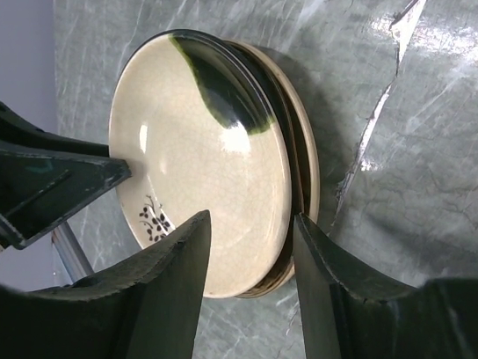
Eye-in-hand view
Ignoring sideways offset, the top plate near (194, 127) is ahead of the fingertips along the gripper's axis by 7 centimetres.
The off-center distance of the top plate near (194, 127) from the gripper centerline is 4 centimetres to the left.
